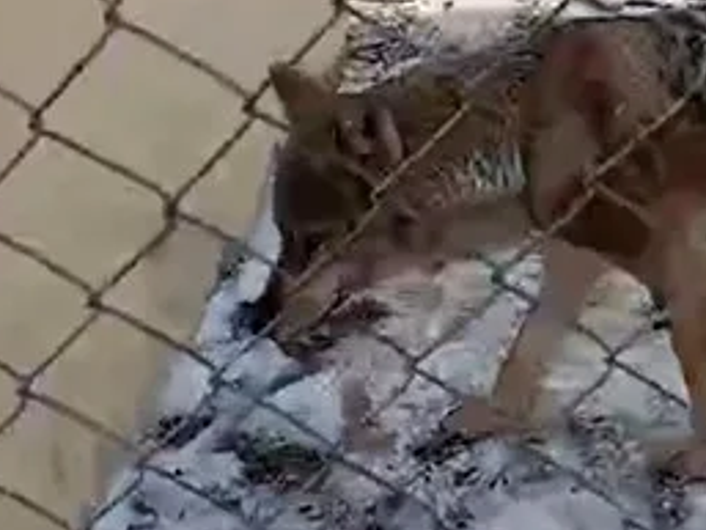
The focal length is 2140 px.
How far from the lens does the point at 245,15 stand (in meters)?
3.63

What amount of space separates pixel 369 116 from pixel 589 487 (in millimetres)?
576

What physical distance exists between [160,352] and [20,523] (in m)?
0.57

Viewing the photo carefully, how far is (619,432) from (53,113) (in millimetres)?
905

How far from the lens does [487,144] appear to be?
2913 mm

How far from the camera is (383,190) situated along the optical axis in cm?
272

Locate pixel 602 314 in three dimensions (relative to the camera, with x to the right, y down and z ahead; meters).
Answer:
(0.39, 0.08, 3.37)

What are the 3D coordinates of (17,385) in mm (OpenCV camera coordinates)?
(-391, 141, 2556)

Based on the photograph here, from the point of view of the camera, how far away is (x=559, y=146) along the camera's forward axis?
2840mm

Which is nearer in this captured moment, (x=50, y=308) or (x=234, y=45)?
(x=50, y=308)

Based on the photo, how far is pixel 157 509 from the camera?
2919 mm

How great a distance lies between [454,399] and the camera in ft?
10.1

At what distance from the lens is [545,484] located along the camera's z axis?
288 centimetres

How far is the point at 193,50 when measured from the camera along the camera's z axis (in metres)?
3.38

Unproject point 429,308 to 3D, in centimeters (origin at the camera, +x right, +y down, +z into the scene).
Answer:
(12, 7, 340)

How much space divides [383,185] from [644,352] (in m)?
0.67

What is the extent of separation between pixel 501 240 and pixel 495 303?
0.35m

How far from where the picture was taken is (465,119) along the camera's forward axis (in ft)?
9.36

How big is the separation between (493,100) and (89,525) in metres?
0.78

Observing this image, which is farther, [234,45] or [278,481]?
[234,45]
